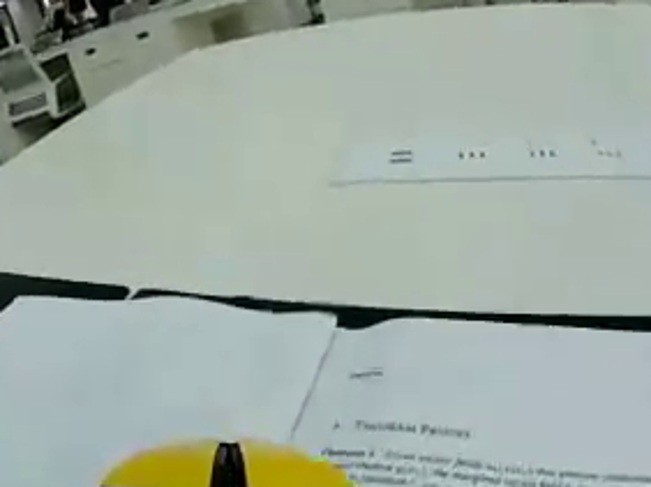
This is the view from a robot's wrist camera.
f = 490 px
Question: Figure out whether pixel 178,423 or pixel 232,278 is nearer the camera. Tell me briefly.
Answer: The nearer to the camera, of pixel 232,278 and pixel 178,423, is pixel 178,423.

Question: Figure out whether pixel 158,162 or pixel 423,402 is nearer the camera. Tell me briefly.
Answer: The nearer to the camera, of pixel 423,402 and pixel 158,162, is pixel 423,402.

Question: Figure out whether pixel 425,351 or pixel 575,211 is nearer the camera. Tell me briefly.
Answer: The nearer to the camera, of pixel 575,211 and pixel 425,351, is pixel 425,351.

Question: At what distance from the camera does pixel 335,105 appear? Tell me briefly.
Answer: Pixel 335,105 is at a depth of 393 mm.

